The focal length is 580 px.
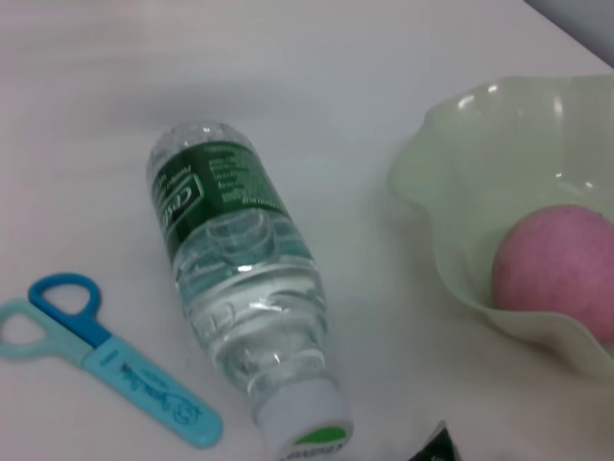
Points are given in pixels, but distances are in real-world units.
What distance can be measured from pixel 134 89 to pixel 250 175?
0.673ft

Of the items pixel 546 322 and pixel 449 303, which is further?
pixel 449 303

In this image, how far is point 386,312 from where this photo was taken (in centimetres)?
28.3

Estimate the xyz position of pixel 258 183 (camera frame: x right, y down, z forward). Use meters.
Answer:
(-0.025, -0.022, 0.269)

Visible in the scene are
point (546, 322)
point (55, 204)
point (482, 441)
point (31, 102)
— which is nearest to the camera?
point (546, 322)

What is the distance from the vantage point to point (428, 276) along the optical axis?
0.303 metres

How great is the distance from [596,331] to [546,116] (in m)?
0.151

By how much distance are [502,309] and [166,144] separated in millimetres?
181

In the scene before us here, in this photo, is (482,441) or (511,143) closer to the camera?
(482,441)

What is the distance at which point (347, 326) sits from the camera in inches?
10.88

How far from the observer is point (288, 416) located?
0.197m

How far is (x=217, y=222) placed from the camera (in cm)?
24.4

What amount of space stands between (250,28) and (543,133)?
283 millimetres

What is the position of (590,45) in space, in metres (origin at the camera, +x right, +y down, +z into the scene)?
(0.244, -0.164, 0.517)

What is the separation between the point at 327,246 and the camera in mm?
315

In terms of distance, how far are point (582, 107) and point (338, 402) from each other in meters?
0.240

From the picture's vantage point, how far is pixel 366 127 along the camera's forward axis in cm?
40.4

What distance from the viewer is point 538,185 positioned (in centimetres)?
34.4

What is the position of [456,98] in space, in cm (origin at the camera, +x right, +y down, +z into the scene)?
(8.0, -7.5, 32.6)

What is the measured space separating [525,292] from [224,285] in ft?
0.410

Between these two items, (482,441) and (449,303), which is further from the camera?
(449,303)

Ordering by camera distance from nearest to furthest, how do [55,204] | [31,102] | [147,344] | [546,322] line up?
[546,322], [147,344], [55,204], [31,102]

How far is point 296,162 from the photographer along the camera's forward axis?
0.371 metres
